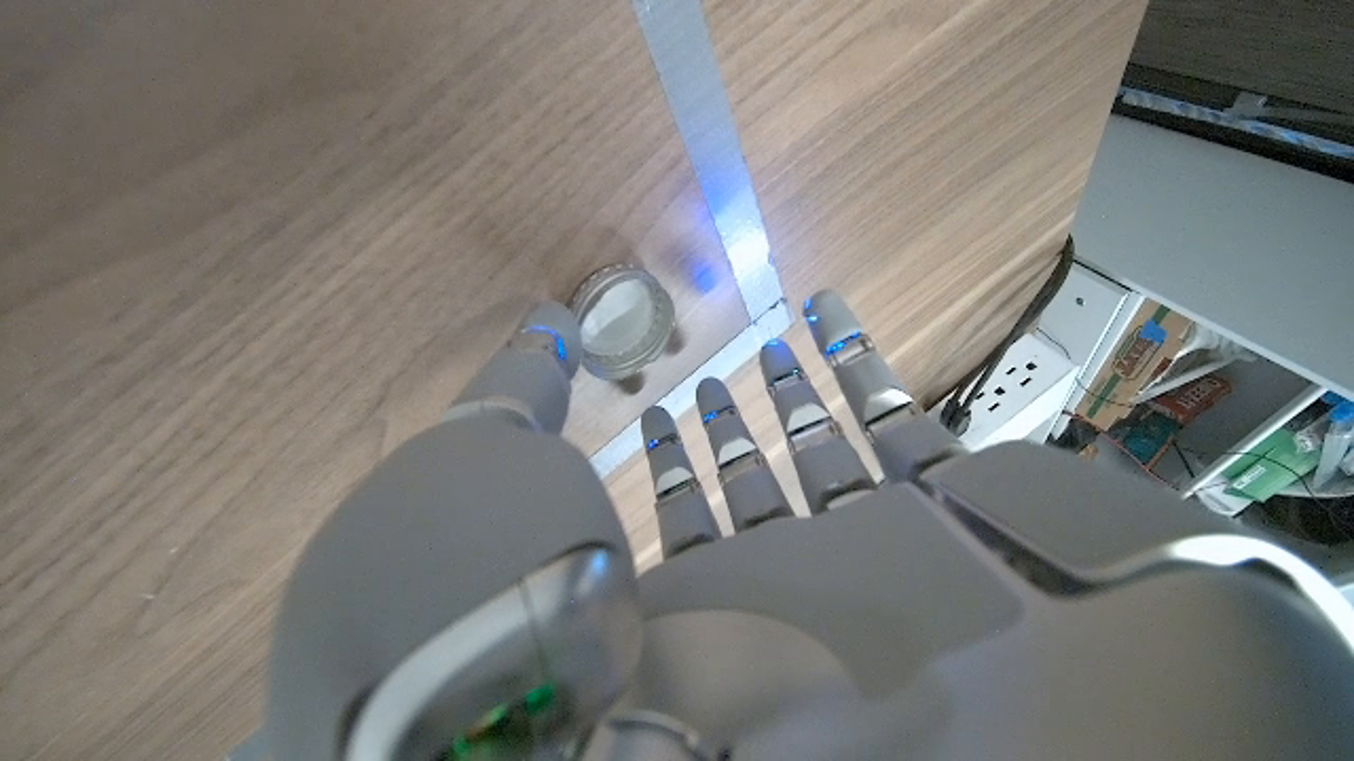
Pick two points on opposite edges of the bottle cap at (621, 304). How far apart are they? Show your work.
Physical size ≈ 4.0 cm
Edges: (614, 265), (634, 373)
Size in pixels = sqrt((634 - 614)^2 + (373 - 265)^2) = 110 px
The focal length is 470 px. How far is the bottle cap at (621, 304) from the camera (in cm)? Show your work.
Distance = focal length * physical size / size in pixels = 470 * 4.0 / 110 = 17.1 cm
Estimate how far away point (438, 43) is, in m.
0.109
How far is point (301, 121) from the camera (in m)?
0.106
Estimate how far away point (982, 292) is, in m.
0.310
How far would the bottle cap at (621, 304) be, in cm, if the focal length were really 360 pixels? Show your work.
Distance = focal length * physical size / size in pixels = 360 * 4.0 / 110 = 13.1 cm
